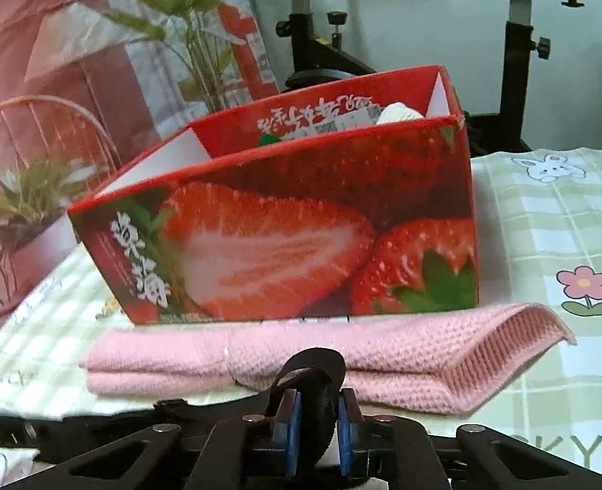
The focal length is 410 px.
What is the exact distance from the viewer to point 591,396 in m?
0.162

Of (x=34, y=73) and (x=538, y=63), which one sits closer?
(x=34, y=73)

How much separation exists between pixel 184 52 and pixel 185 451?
93.7 centimetres

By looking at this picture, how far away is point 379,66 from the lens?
1253 mm

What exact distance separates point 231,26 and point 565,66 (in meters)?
0.911

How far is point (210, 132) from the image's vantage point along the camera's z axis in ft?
1.578

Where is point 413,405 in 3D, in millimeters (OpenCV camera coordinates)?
(58, 81, 193)

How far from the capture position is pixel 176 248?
11.45 inches

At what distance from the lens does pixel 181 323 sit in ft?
1.114

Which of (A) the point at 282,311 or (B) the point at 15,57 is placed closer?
(A) the point at 282,311

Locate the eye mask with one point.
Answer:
[319,387]

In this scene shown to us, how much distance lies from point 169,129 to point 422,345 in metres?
0.798

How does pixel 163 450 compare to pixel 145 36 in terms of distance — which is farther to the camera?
pixel 145 36

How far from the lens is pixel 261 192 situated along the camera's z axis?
245 mm

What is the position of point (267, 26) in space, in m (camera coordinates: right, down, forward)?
(-0.107, -0.672, 1.120)

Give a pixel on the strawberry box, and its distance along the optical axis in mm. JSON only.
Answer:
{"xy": [283, 244], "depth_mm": 262}

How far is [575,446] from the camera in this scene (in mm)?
143

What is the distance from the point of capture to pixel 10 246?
1.927ft

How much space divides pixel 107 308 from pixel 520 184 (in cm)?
46.4

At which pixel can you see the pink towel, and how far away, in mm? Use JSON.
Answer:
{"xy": [393, 359], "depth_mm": 198}
